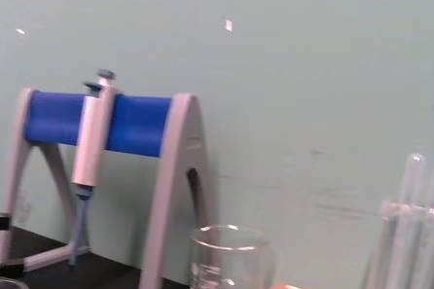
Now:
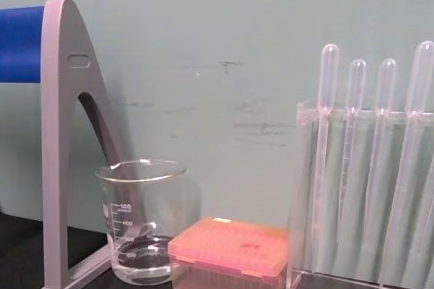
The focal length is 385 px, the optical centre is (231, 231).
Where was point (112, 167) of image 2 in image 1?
[202, 230]
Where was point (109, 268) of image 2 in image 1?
out of view
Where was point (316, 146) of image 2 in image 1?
[394, 237]
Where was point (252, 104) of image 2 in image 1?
[335, 190]
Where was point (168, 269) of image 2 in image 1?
out of view
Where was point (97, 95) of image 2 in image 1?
[201, 171]
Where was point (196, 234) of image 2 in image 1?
out of view
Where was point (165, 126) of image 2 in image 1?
[252, 197]
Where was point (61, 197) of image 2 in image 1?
[162, 254]
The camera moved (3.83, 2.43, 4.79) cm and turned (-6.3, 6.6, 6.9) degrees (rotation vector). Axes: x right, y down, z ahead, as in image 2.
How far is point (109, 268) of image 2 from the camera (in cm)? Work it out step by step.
In image 1: out of view, so can't triangulate
Estimated depth ~ 43.9 cm
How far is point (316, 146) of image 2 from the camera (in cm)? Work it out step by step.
In image 1: (394, 237)
Lens distortion: small
With the camera's turn undone = (394, 237) rotated by (6.3, -6.6, -6.9) degrees = (342, 179)
Disparity in y = 179 - 146 = 33 px
Pixels from centre = 179 - 231 = -52 px
Depth = (focal length * move down - pixels from centre * move ahead) / disparity = (385 * 2.43 - (-52) * 4.79) / 33 = (935.55 - (-249.08)) / 33 = 1184.63 / 33 = 35.9 cm
